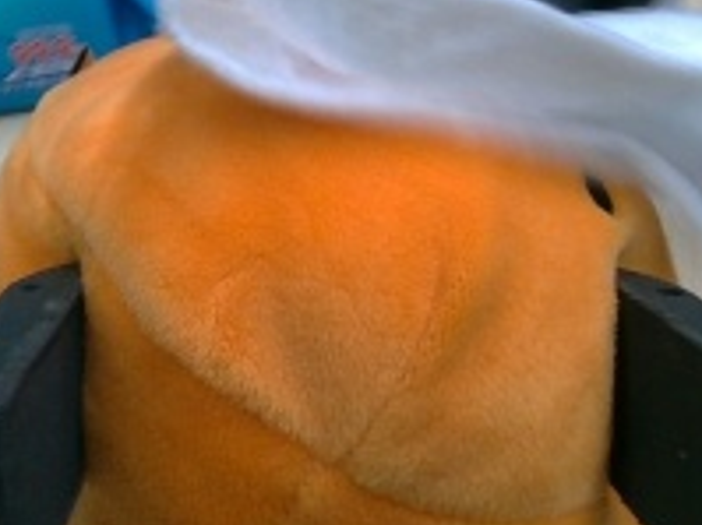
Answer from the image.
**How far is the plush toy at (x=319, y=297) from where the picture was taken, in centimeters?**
7.5 cm.

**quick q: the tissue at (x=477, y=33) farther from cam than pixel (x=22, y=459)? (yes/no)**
Yes.

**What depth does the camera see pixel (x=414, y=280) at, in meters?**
0.075 m.

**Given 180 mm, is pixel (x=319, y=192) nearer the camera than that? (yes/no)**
Yes.

